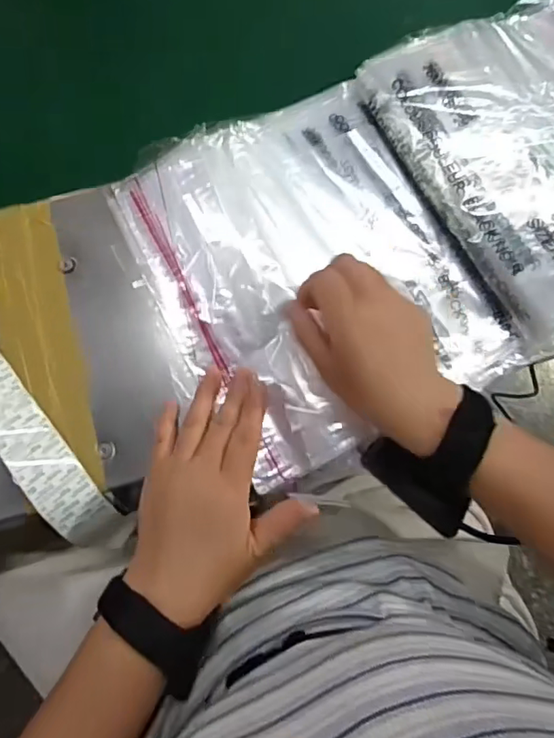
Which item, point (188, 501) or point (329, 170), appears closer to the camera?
point (188, 501)

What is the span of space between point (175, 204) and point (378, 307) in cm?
18.8

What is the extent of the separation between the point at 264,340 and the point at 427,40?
0.288 m

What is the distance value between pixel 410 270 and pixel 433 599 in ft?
0.773

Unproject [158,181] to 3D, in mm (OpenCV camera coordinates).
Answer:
(-99, -159, 410)

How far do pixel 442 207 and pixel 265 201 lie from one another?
5.65 inches

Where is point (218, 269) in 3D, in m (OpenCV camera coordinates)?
(-0.048, -0.083, 0.410)

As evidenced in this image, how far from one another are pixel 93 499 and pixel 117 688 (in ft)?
0.381

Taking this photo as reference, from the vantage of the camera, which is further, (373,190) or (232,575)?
(373,190)

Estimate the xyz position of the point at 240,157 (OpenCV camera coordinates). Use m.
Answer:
(-0.032, -0.184, 0.424)

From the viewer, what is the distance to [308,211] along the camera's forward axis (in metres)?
0.427

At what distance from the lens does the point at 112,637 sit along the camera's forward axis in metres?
0.341

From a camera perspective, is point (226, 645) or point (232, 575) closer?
point (232, 575)

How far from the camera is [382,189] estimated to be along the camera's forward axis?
16.81 inches

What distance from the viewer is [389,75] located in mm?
411

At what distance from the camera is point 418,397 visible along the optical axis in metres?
0.333

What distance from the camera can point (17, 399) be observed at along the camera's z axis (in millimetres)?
393

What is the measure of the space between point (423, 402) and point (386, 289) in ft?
0.243

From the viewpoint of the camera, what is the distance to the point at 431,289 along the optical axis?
1.393ft

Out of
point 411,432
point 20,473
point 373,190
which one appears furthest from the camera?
point 373,190

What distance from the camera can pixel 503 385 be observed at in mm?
1031

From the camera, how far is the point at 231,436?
0.375 metres

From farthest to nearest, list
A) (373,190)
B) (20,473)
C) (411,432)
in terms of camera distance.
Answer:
(373,190), (20,473), (411,432)
